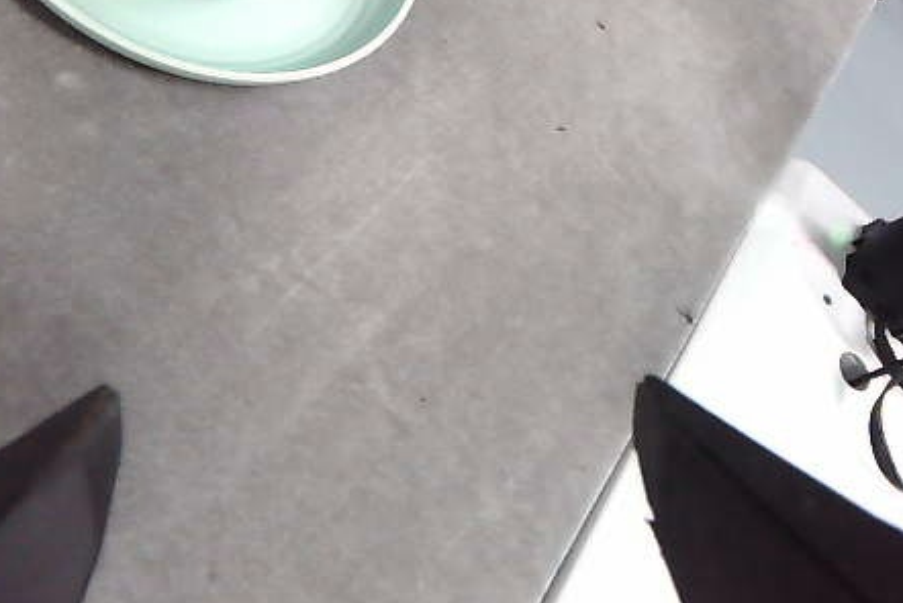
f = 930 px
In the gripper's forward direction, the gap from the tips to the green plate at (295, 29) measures 12 in.
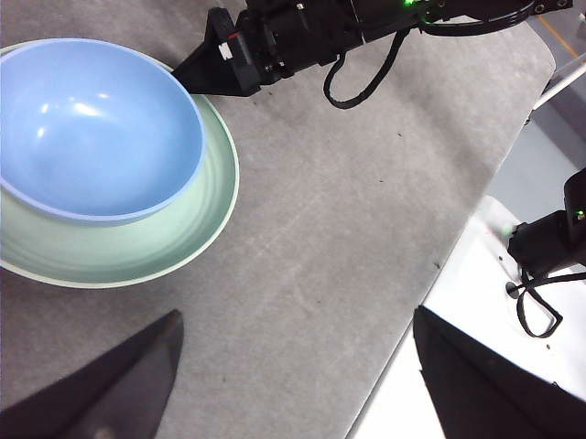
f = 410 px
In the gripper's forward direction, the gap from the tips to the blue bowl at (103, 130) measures 8 in.
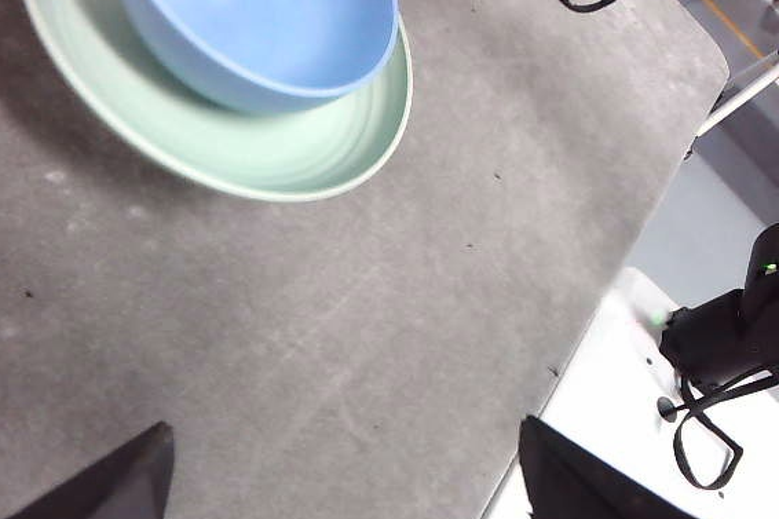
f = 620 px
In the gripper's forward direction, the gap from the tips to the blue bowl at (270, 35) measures 12 in.
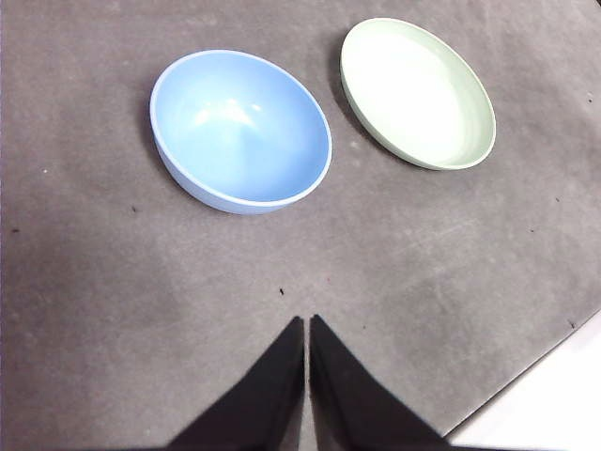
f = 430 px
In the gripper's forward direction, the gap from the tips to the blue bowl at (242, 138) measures 10 in.
